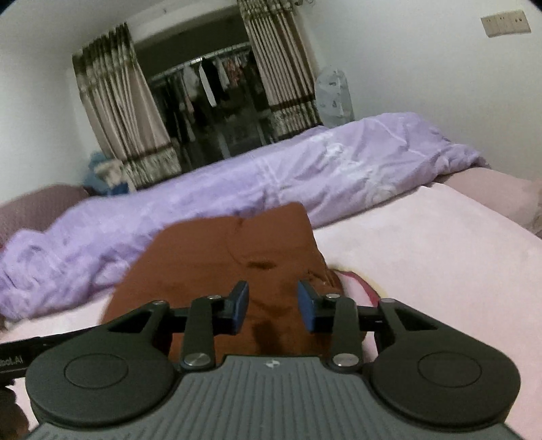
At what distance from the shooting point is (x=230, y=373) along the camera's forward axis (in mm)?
51

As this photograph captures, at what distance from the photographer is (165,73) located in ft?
8.242

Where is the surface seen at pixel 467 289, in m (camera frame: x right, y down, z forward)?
(0.219, 0.072, 0.216)

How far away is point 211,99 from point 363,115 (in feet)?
5.695

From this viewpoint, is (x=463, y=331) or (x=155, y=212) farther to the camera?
(x=155, y=212)

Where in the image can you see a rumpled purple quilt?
(271, 183)

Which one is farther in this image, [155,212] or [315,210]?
[155,212]

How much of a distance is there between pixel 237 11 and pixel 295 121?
1530 millimetres

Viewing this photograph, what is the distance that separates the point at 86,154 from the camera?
2.285m

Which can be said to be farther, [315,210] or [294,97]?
[294,97]

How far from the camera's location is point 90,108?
2.078m

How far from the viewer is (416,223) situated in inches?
14.47

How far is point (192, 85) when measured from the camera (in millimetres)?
2574

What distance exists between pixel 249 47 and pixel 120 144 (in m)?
1.889

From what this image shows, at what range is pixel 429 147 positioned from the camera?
0.575 meters

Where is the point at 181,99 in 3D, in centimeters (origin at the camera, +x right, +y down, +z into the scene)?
(-112.4, -153.8, 265.8)

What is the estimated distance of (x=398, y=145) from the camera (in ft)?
2.006

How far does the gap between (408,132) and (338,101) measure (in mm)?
1694
